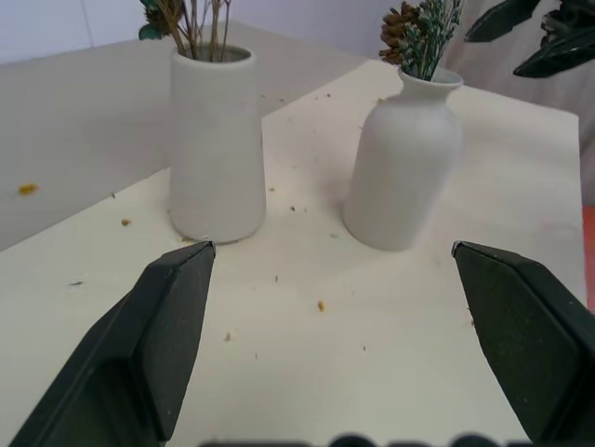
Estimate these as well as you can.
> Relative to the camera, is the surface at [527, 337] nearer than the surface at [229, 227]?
yes
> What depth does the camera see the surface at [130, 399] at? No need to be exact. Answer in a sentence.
Its depth is about 61 mm.
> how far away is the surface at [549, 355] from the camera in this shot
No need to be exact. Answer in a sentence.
The surface at [549, 355] sits about 65 mm away.
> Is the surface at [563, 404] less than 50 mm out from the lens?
no
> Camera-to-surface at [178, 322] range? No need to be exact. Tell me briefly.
74 mm from the camera.
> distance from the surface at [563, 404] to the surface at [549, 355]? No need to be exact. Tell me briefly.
Best guess: 8 mm.
